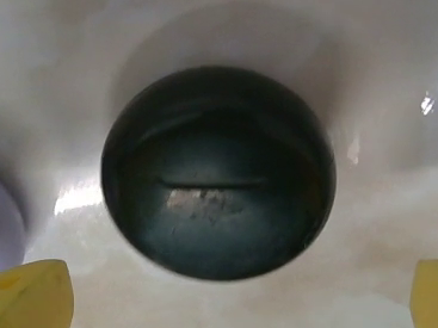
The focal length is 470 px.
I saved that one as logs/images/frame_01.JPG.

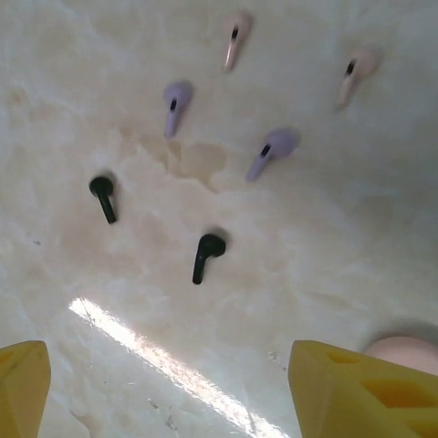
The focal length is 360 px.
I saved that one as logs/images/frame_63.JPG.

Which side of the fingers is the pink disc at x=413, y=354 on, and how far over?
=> right: 12.1 centimetres
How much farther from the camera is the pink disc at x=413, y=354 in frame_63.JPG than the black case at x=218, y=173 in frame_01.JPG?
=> 8.6 centimetres
